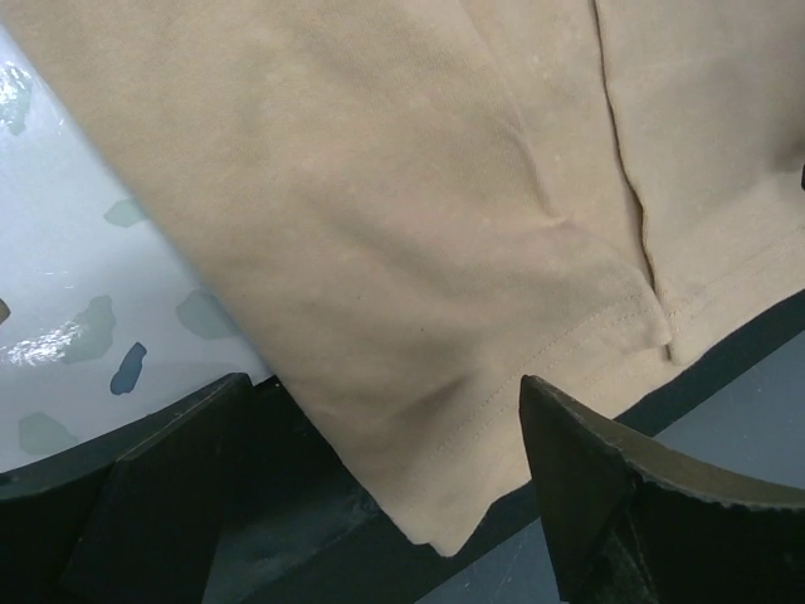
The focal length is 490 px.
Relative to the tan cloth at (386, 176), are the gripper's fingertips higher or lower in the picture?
lower
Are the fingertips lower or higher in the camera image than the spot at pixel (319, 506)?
higher
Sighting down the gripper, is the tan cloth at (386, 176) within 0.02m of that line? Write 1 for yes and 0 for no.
0
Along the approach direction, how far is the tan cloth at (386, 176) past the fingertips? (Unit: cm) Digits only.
4.9
